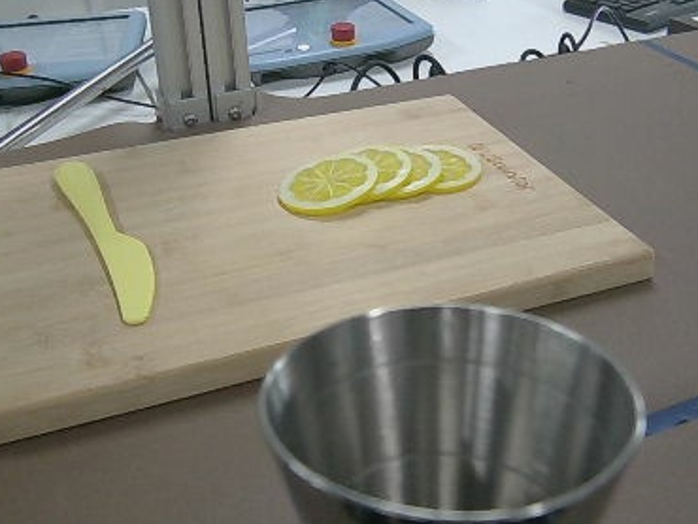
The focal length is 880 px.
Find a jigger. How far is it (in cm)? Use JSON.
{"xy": [455, 440], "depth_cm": 14.3}
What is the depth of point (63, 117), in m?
0.866
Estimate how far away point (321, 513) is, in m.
0.101
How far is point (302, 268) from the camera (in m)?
0.440
